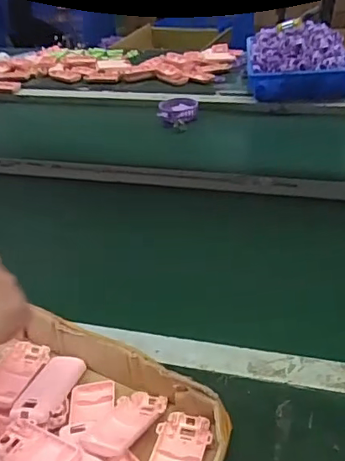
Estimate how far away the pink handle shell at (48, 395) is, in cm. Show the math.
Edge pixels: (77, 357), (27, 420)
Physical span: about 8.4 cm
Apparent span = sqrt((77 - 27)^2 + (420 - 357)^2) = 80 px
Focal length: about 500 px
Depth = focal length * physical span / apparent span = 500 * 8.4 / 80 = 52.5 cm
